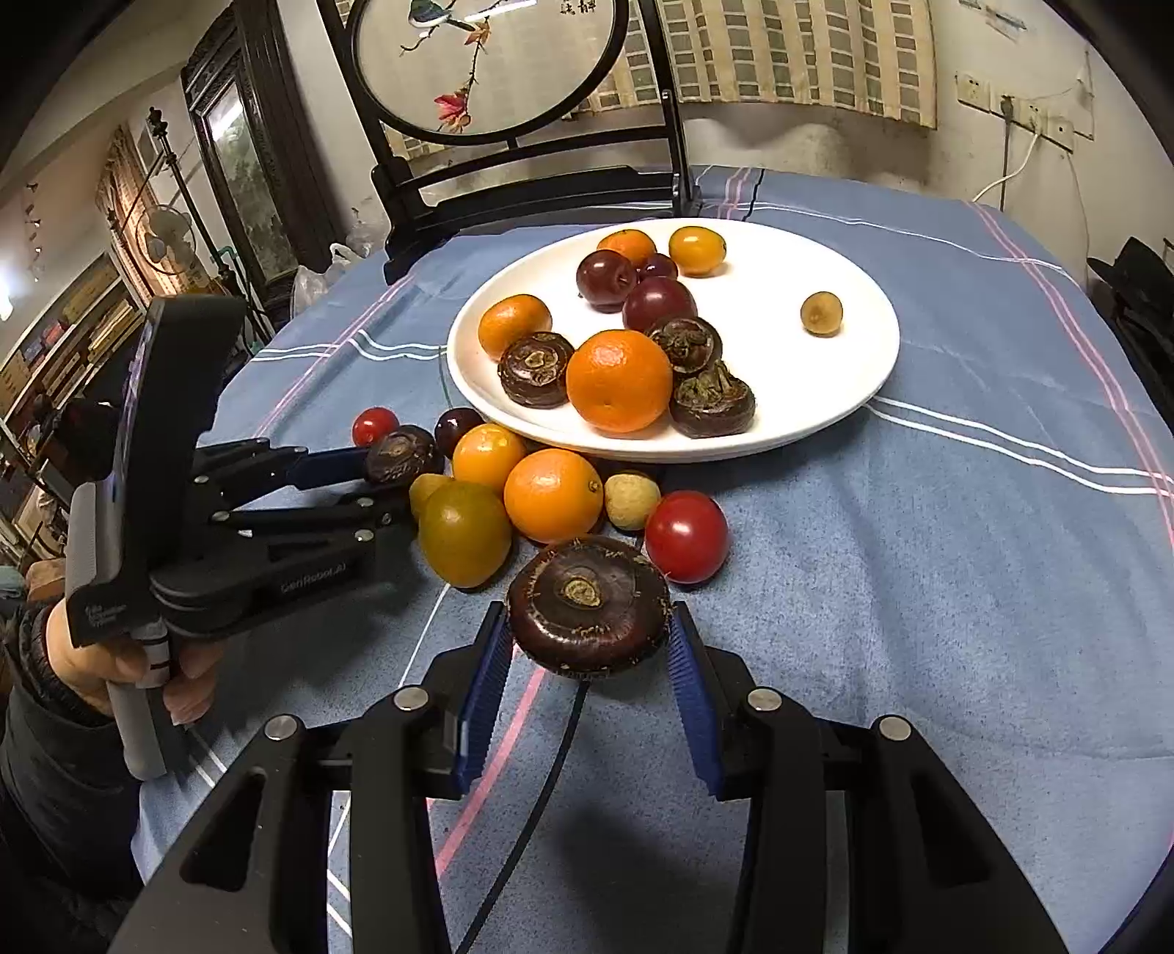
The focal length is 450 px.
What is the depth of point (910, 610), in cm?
13.0
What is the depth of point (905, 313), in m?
0.235
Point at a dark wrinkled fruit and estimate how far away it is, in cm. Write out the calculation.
Position in the image: (588, 604)
Edge pixels: (509, 620), (668, 594)
Size in pixels = √((668 − 509)² + (620 − 594)²) = 161 px
Actual size ≈ 4.1 cm
Depth = focal length × actual size / size in pixels = 450 × 4.1 / 161 = 11.5 cm
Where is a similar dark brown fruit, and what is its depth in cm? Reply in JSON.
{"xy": [711, 402], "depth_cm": 17.7}
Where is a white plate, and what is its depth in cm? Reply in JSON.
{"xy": [808, 382], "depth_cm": 20.3}
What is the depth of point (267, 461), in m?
0.177
